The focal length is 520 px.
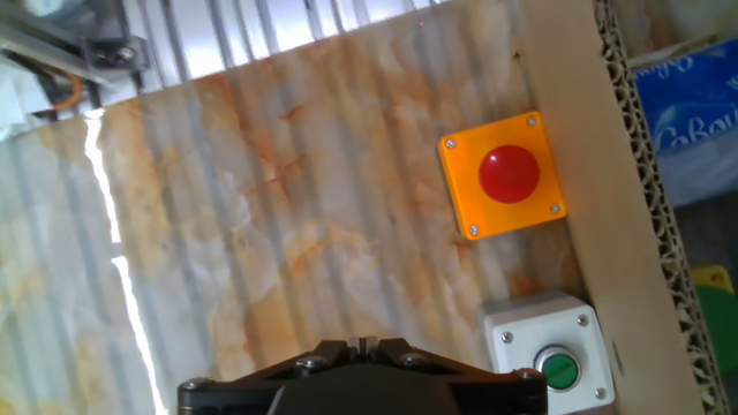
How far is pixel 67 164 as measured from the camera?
45.2cm

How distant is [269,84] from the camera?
44.3 centimetres

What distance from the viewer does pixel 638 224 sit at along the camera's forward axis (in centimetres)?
17.2

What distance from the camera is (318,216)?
0.440 m

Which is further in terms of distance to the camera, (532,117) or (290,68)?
(290,68)

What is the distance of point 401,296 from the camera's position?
0.437 meters

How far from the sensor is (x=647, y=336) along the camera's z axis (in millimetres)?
205

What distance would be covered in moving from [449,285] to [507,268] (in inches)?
2.00

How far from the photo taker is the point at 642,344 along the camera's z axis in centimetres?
22.1

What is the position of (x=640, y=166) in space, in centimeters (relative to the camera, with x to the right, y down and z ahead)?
(7.9, -1.1, 15.4)

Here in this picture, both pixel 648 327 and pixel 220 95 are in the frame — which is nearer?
pixel 648 327

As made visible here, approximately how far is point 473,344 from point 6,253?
409mm

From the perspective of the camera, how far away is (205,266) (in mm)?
445

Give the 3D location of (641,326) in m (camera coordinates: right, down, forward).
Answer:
(0.108, 0.050, 0.211)

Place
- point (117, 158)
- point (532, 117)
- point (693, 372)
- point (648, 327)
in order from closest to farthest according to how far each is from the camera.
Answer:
1. point (693, 372)
2. point (648, 327)
3. point (532, 117)
4. point (117, 158)

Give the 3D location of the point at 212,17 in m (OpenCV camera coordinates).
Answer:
(-0.136, -0.158, 0.447)

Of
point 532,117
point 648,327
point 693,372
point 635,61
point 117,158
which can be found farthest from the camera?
point 117,158

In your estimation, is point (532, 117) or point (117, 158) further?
point (117, 158)

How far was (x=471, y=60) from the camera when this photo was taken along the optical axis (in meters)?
0.434

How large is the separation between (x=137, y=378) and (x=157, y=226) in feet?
0.430

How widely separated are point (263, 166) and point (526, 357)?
25.6 centimetres

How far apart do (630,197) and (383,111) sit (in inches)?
11.24

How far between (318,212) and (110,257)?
7.24 inches
